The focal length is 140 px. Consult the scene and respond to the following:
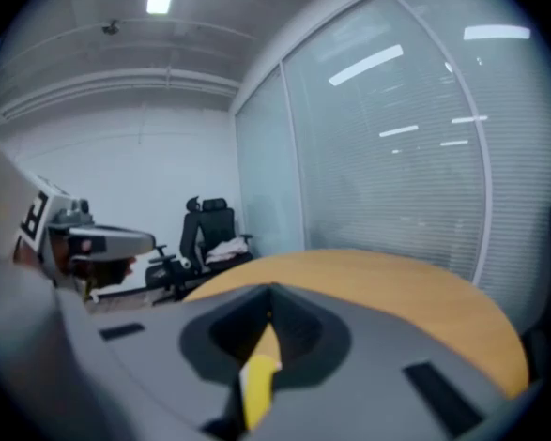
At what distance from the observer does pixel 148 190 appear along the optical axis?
1424 mm

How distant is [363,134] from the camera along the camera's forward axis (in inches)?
24.92

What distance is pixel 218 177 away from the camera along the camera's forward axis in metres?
1.945

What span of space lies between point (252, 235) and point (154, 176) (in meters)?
1.554

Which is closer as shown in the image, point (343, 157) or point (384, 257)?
point (384, 257)

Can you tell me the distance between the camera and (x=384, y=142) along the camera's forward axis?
0.560 metres

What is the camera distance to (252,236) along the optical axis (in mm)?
1689

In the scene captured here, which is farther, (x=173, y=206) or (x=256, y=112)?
(x=173, y=206)

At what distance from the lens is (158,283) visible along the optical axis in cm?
110.8

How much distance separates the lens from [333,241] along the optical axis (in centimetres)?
92.0

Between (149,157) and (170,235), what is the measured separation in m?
1.111

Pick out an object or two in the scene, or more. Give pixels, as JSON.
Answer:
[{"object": "corn cob", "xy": [259, 387]}]

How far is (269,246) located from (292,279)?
40.98 inches

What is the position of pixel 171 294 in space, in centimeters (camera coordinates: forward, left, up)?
(136.1, 124.8, -90.8)

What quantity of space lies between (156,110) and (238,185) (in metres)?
1.721

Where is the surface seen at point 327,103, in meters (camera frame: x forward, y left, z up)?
(0.740, -0.349, 0.764)

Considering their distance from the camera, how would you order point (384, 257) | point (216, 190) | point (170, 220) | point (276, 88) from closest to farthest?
point (384, 257) → point (276, 88) → point (170, 220) → point (216, 190)

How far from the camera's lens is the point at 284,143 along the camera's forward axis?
112.2 centimetres
